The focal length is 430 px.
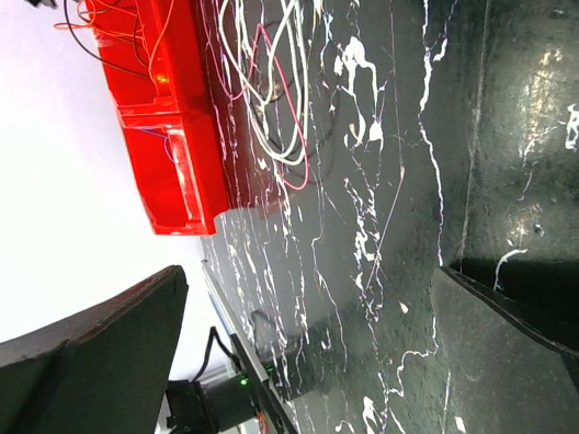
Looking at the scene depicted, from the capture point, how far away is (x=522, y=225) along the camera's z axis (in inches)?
4.32

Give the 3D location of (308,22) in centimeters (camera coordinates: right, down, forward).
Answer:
(0.8, -8.5, 18.7)

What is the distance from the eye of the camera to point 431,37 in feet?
0.399

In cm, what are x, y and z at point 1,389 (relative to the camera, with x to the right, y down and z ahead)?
(-4.2, 2.5, 6.4)

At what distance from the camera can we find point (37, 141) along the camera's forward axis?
2.150 feet

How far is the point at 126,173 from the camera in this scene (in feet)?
2.365

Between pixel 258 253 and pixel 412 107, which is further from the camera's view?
pixel 258 253

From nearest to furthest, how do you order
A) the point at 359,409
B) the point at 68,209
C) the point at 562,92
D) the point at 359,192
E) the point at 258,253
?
the point at 562,92 < the point at 359,192 < the point at 359,409 < the point at 258,253 < the point at 68,209

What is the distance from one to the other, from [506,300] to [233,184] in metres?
0.328

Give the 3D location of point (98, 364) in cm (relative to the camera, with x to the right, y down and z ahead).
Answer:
(-4.0, 3.1, 9.1)

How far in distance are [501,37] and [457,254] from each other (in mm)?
67

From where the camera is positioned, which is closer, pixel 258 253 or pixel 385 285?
pixel 385 285

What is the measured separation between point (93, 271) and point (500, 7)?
2.587 ft

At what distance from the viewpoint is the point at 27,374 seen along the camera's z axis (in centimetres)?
7.0

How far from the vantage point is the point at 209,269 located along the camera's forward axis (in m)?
0.749

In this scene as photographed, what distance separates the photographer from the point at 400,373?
7.74 inches

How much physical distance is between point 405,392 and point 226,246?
36.3cm

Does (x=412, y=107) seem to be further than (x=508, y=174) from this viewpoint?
Yes

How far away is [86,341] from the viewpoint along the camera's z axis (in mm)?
86

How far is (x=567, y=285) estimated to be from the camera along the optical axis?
102 millimetres

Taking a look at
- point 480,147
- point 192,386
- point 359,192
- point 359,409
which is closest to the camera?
point 480,147

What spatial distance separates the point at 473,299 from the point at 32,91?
0.695m

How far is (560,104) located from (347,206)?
11.8cm
